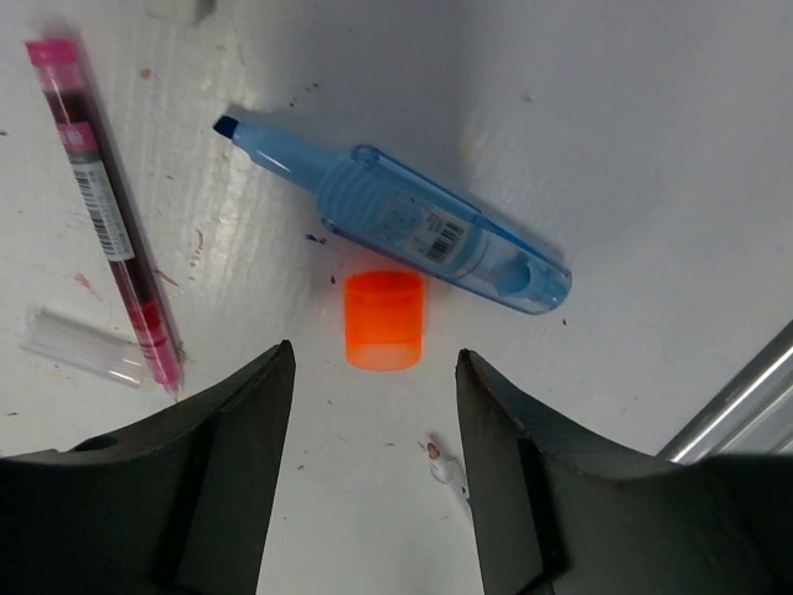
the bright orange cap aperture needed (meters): 0.03
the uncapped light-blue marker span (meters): 0.12
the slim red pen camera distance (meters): 0.14
